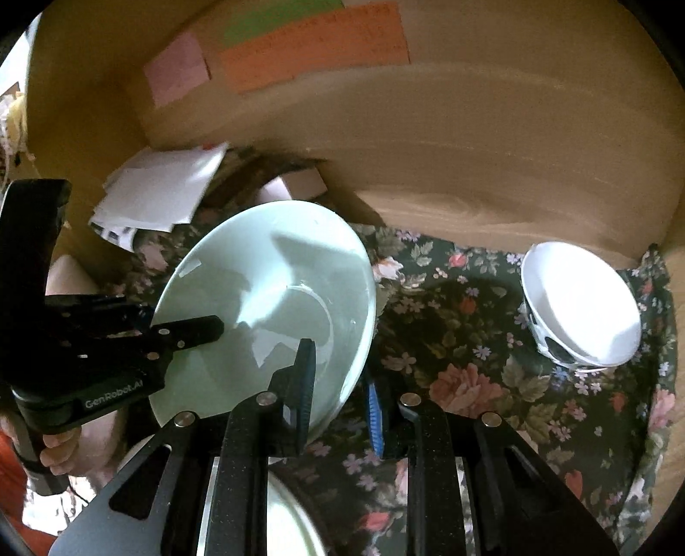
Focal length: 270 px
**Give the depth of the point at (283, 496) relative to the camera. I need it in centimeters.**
Around 11.8 cm.

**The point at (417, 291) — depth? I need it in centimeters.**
Around 26.4 cm.

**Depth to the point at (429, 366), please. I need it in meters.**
Around 0.201 m.

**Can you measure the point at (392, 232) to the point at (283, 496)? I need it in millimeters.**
Around 260 mm.

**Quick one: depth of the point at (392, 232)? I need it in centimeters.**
Around 28.2 cm.

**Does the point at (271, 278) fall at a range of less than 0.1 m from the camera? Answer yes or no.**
No.

